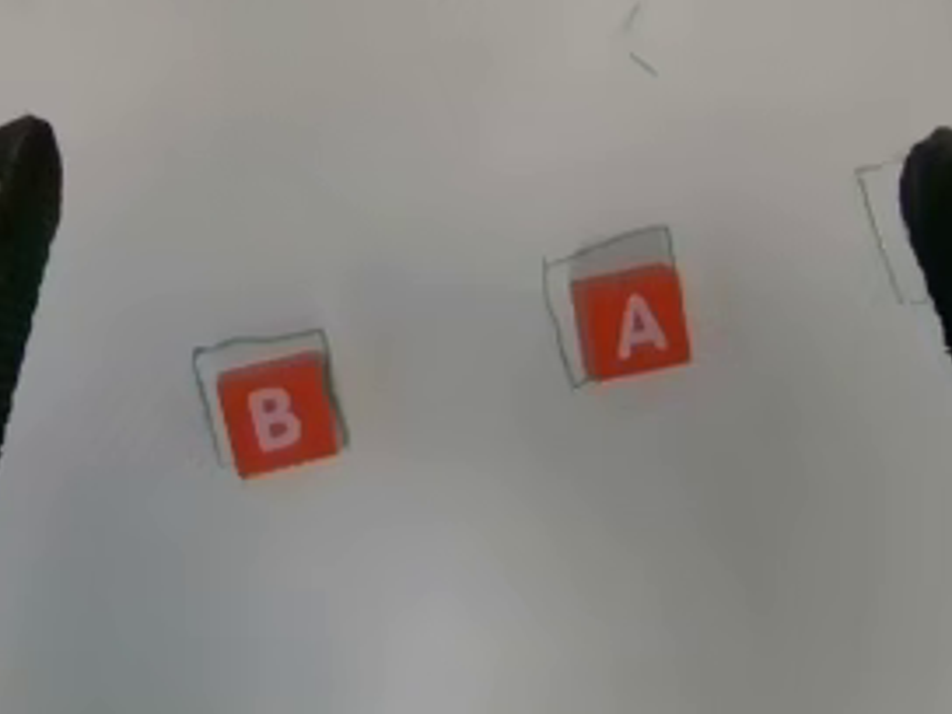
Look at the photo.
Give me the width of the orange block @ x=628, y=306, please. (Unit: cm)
3.3 cm
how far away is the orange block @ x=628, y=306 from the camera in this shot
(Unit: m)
0.337 m
